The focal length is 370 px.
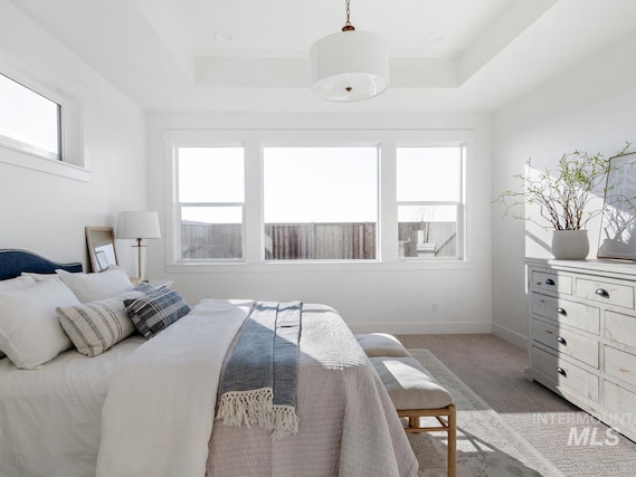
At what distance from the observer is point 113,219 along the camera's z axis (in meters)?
3.52

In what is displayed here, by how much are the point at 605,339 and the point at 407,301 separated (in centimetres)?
226

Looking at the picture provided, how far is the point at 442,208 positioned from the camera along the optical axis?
467 cm

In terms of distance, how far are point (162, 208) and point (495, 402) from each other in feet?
12.7

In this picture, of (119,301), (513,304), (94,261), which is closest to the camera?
(119,301)

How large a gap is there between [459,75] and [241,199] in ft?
8.96

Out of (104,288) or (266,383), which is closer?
(266,383)

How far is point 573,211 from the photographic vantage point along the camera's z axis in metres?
3.29

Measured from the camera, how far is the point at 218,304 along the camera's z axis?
2.73 metres

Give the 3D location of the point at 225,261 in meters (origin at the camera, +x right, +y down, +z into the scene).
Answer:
(-1.15, 0.29, 4.46)

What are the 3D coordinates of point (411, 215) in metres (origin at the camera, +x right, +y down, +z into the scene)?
(1.17, -0.29, 4.64)

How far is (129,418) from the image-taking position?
143 cm

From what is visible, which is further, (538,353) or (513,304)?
(513,304)

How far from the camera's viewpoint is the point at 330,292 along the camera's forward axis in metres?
4.46

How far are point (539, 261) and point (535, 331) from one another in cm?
57

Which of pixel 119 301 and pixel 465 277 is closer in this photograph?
pixel 119 301

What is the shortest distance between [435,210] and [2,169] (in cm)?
422

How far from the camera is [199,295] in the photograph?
4.36 metres

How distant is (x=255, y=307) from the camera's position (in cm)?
277

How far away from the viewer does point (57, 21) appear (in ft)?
7.97

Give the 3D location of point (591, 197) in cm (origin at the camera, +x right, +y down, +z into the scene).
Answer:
(225, -34, 310)

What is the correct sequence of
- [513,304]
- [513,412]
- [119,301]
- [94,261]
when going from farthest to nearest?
[513,304] → [94,261] → [513,412] → [119,301]

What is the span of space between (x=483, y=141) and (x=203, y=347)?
4154mm
